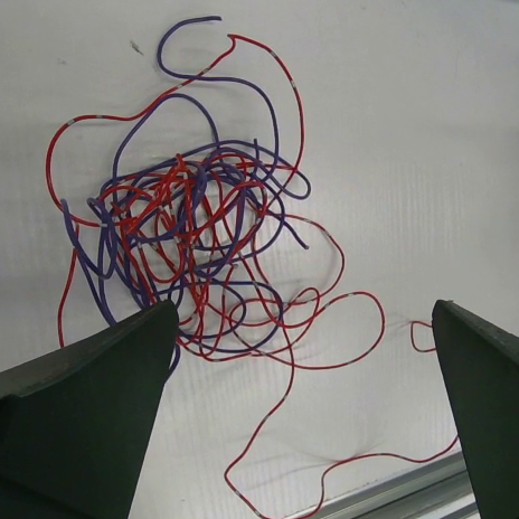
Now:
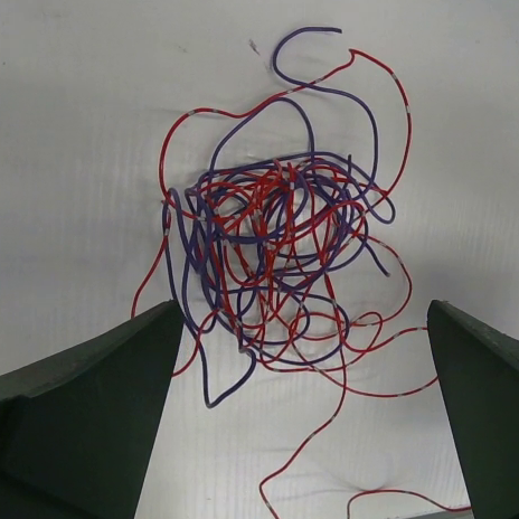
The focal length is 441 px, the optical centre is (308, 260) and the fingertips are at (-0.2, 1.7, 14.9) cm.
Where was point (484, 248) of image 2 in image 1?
[411, 208]
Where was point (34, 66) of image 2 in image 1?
out of view
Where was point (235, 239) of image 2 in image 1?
[154, 241]
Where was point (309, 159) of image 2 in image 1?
[215, 150]
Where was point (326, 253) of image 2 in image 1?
[248, 238]
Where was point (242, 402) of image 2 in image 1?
[197, 398]
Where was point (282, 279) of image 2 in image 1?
[209, 271]
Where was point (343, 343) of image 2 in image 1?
[280, 323]
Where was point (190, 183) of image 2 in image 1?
[95, 193]
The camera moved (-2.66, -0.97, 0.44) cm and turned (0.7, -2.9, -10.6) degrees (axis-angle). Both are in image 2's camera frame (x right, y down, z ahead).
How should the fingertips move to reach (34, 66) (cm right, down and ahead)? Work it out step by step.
In image 1: out of view, so can't triangulate
Depth ≈ 18.0 cm
Right of the camera ≈ -11.4 cm
Down from the camera ≈ -8.1 cm
Offset = (right, down, depth) - fingertips = (-11.4, -8.1, 18.0) - (-0.2, 1.7, 14.9) = (-11.2, -9.8, 3.1) cm
Between the fingers? no
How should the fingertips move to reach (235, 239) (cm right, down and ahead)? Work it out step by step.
In image 1: (154, 241)
Lens distortion: small
With the camera's turn undone = (154, 241) rotated by (-0.7, 2.9, 10.6) degrees = (184, 221)
Disparity in x = 184 - 235 = -51 px
Pixels from centre = 184 - 308 = -124 px
Depth = (focal length × move right - pixels from centre × move ahead) / disparity = (441 × (-2.66) - (-124) × 0.44) / (-51) = (-1173.06 - (-54.56)) / (-51) = -1118.5 / (-51) = 21.9 cm
Right of the camera = (x - centre x) × depth / focal length = (235 - 308) × 21.9 / 441 = -3.6 cm
Down from the camera = (y - centre y) × depth / focal length = (239 - 260) × 21.9 / 441 = -1.0 cm
Offset = (right, down, depth) - fingertips = (-3.6, -1.0, 21.9) - (-0.2, 1.7, 14.9) = (-3.4, -2.7, 7.0) cm
Between the fingers? no
